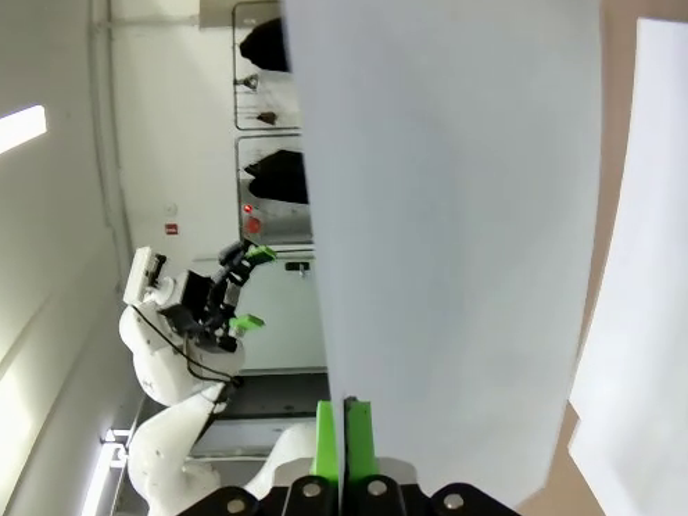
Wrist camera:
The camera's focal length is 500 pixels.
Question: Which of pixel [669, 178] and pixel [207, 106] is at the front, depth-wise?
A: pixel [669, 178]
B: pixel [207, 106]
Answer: A

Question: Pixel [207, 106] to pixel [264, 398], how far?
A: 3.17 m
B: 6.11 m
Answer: A

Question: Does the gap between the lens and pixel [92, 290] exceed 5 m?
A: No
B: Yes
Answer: A

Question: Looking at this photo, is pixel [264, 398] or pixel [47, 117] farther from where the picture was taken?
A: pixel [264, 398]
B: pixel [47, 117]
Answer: A

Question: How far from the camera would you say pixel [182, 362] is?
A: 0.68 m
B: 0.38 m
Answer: A

